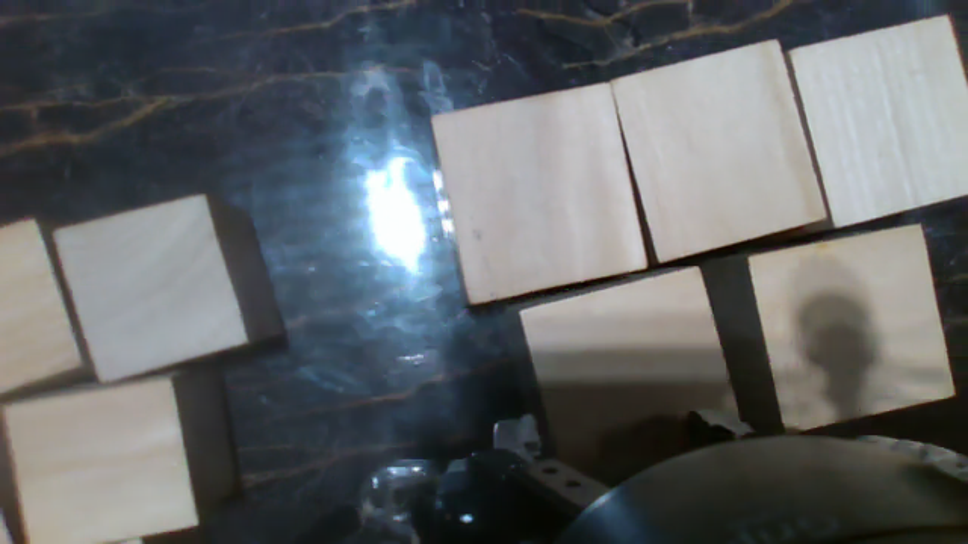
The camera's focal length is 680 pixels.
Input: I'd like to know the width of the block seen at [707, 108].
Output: About 6.1 cm
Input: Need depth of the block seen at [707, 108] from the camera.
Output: About 23.4 cm
